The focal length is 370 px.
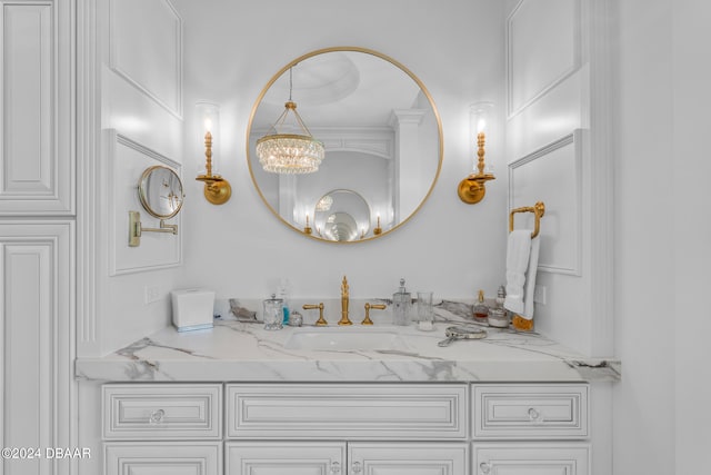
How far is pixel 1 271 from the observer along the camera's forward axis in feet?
4.19

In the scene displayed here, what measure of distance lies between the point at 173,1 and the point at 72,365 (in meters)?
1.74

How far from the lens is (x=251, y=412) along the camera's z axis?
127 cm

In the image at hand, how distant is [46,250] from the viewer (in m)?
1.29

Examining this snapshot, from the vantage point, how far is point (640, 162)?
1.17 m

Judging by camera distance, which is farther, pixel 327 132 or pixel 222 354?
pixel 327 132

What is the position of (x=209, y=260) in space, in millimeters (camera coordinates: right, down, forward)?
(-752, 120, 1921)

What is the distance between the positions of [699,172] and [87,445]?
203 cm

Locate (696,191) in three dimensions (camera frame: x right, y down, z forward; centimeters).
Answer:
(88, -12, 96)

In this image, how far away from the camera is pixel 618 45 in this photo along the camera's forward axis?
1265mm

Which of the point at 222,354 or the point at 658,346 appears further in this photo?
the point at 222,354

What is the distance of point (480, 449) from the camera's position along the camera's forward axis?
49.9 inches

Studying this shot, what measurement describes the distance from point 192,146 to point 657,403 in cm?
214

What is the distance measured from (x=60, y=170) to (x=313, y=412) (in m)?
1.21

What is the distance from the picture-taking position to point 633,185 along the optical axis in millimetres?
1198

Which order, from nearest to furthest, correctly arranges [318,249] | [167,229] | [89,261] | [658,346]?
1. [658,346]
2. [89,261]
3. [167,229]
4. [318,249]

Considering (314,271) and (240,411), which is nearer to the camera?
(240,411)

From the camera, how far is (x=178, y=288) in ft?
6.12

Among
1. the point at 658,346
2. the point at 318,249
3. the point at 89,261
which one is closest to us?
the point at 658,346

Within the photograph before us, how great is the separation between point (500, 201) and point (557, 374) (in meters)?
0.94

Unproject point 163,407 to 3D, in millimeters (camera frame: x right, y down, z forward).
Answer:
(-650, 577, 1266)

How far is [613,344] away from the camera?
50.1 inches

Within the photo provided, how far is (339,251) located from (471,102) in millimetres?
1031
